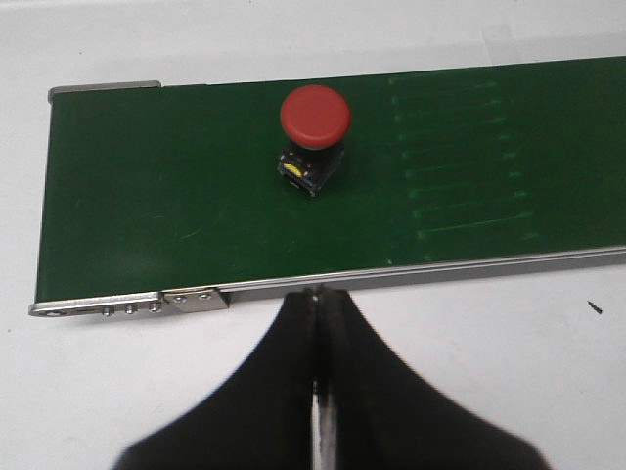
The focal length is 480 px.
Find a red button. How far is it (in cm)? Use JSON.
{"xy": [314, 112], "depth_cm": 26.1}
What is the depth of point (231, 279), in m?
0.30
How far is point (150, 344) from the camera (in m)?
0.35
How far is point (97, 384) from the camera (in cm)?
34.4
